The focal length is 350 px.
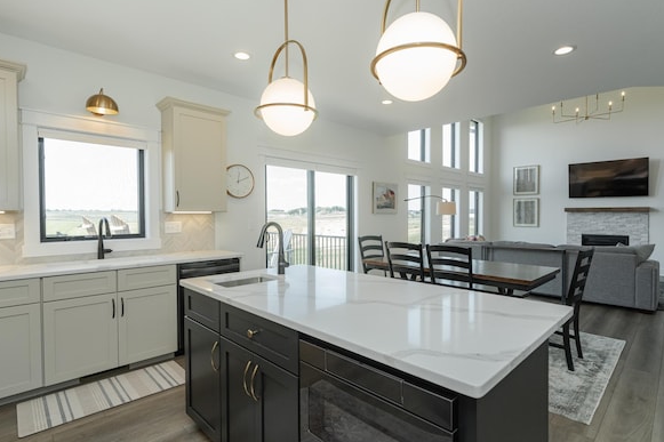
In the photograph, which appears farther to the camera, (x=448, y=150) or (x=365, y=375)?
(x=448, y=150)

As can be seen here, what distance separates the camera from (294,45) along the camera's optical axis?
2.93 meters

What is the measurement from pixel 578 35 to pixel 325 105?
9.17 feet

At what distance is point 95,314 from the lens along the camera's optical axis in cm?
280

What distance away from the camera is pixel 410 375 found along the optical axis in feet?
3.19

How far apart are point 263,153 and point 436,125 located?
274 cm

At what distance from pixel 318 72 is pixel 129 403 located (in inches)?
129

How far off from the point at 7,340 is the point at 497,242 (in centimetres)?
578

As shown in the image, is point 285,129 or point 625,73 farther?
point 625,73

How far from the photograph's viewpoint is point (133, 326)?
300 cm

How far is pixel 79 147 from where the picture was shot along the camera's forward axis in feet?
10.8

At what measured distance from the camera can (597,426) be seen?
7.00 feet

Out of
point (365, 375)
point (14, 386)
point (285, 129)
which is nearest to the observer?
point (365, 375)

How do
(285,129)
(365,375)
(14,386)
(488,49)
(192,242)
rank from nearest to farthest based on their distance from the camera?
(365,375), (285,129), (14,386), (488,49), (192,242)

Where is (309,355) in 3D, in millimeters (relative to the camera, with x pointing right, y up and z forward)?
(-84, -500, 1289)

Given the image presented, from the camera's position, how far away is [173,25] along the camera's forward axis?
268 cm

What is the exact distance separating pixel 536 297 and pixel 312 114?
4915mm

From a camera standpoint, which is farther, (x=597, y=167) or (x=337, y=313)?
(x=597, y=167)

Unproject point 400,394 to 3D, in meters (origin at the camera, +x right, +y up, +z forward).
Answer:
(0.20, -0.49, 0.98)

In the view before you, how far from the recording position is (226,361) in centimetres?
179

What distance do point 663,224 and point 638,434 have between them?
23.4ft

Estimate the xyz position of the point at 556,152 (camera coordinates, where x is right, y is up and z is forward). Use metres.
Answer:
(5.64, 1.73, 8.57)

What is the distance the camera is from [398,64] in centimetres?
135
